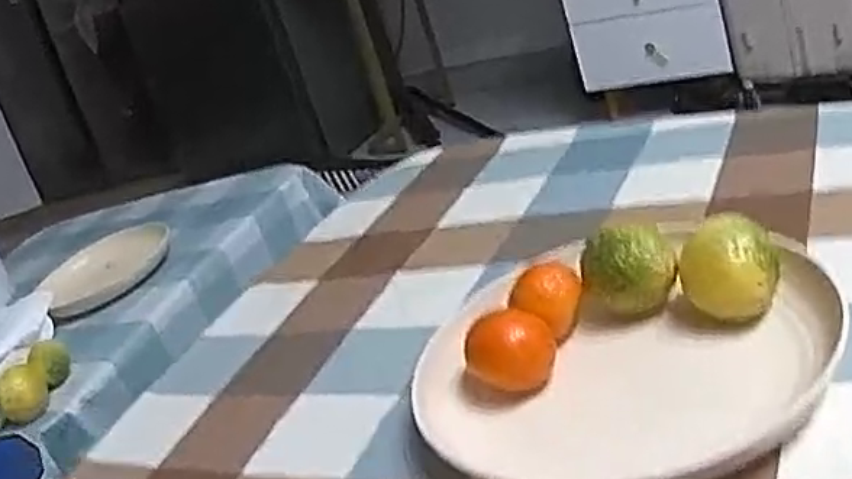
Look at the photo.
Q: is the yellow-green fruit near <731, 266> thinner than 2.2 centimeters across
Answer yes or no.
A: no
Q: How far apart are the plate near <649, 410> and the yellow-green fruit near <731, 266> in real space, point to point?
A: 7.4 centimeters
